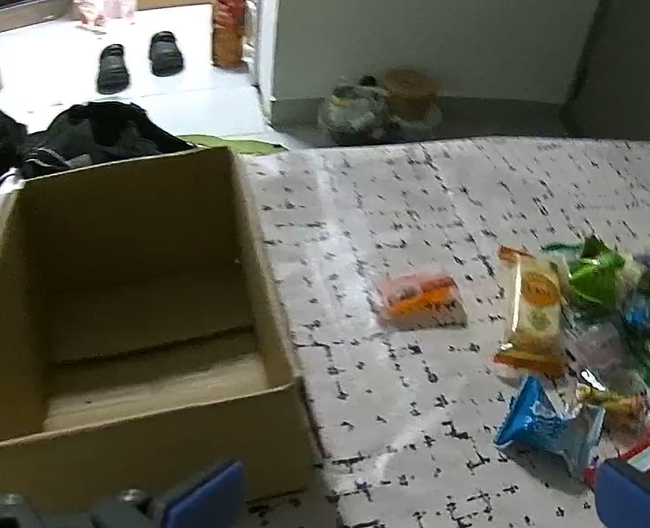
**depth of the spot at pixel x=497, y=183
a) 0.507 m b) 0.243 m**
a

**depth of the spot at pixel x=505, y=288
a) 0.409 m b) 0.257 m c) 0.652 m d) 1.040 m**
a

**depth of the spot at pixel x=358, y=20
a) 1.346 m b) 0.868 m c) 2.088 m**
a

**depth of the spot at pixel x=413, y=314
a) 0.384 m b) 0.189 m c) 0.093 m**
a

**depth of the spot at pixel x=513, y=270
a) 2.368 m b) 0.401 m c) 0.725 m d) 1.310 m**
b

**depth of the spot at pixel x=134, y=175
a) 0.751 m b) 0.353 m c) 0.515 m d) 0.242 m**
b

